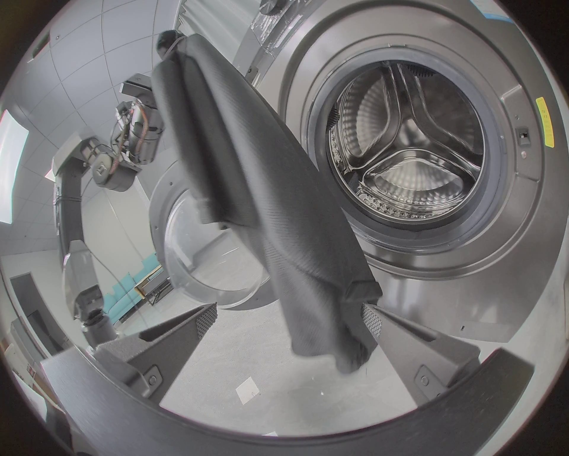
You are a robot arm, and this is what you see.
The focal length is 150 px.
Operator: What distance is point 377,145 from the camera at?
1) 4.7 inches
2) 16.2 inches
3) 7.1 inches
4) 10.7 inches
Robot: 2)
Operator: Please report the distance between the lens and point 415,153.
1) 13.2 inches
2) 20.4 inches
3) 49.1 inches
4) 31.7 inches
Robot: 1)
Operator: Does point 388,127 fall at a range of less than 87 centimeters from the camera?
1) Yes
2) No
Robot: 1)
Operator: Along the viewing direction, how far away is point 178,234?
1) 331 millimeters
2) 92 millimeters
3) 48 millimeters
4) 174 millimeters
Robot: 1)
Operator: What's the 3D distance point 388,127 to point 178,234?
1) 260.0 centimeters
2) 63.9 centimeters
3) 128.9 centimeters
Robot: 2)
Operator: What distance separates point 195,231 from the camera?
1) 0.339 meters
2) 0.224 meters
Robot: 1)
